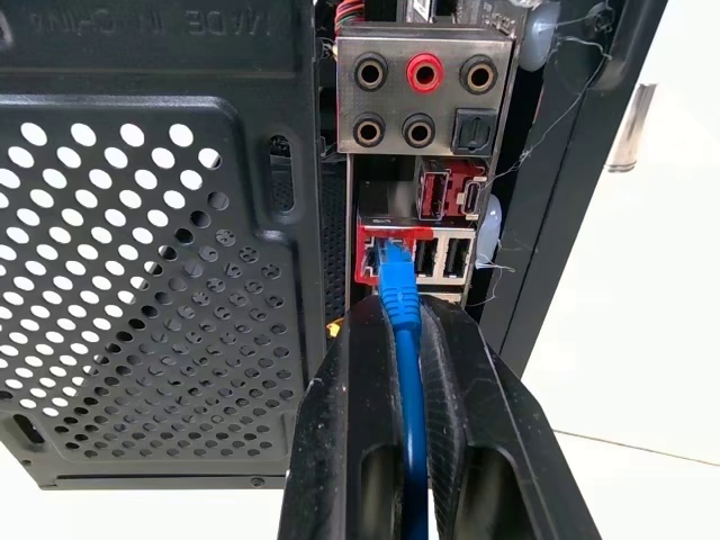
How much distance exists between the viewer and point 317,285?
13.1 cm

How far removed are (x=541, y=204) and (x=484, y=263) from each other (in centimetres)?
2.4

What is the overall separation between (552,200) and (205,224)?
92mm

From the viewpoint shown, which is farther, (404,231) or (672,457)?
(672,457)

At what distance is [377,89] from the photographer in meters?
0.100

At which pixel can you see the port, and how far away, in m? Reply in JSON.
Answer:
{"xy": [372, 258], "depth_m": 0.128}

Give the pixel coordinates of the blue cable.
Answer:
[403,338]

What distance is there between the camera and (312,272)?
5.05 inches

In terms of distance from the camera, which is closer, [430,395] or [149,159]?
[430,395]

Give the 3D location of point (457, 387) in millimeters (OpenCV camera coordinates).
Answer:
(15, 17, 64)

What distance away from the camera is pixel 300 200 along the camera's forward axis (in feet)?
0.382

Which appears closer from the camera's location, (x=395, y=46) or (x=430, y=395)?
(x=430, y=395)

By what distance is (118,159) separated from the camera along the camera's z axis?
105mm

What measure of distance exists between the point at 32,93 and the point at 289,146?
2.22 inches

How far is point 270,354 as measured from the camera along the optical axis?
0.145 meters

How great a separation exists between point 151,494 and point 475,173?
0.188 meters

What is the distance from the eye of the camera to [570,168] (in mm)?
110

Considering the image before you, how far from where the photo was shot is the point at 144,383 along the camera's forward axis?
15.1cm

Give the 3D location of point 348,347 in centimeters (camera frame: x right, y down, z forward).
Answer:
(-0.1, 1.3, 7.4)
